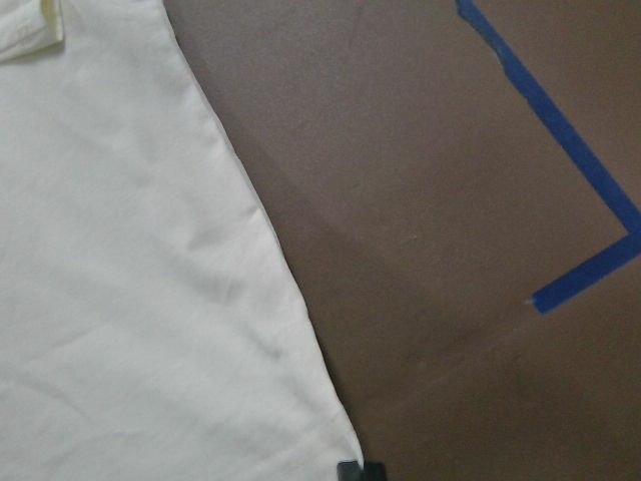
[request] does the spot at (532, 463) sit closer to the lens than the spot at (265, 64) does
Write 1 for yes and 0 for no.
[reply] 1
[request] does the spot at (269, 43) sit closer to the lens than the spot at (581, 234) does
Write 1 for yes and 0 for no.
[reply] 0
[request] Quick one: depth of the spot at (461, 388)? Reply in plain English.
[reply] It's roughly 21.0 cm from the lens.
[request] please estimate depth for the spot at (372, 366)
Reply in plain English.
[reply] It's about 21.6 cm away.
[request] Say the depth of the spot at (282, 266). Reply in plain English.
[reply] I'd estimate 22.7 cm.
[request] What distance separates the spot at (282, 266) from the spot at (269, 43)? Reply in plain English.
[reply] That's roughly 12.2 cm.
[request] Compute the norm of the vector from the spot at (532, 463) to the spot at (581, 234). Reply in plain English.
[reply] My estimate is 10.4 cm.
